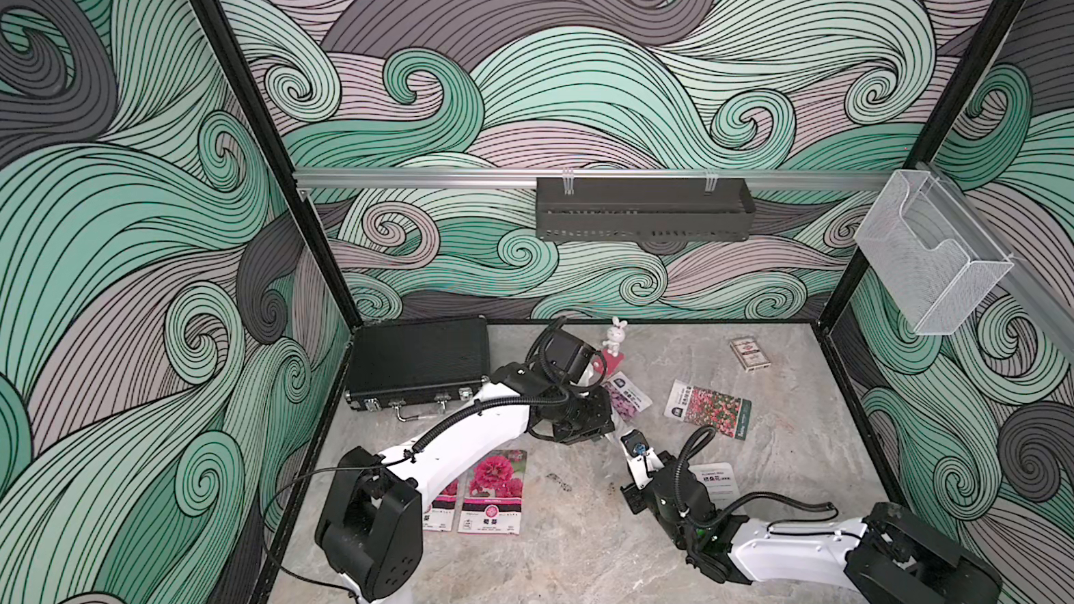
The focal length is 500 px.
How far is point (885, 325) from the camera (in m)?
1.062
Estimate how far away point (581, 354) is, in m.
0.693
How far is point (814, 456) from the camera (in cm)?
99.8
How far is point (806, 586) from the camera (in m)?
0.837
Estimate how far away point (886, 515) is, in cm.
48.7
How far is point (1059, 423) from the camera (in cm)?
69.3
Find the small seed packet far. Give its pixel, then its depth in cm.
(751, 356), 114.5 cm
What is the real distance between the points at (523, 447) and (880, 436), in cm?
76.9
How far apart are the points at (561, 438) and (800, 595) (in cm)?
48.1
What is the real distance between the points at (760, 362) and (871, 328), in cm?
24.8
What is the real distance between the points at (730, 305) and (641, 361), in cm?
28.7
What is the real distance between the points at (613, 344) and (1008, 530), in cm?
74.3
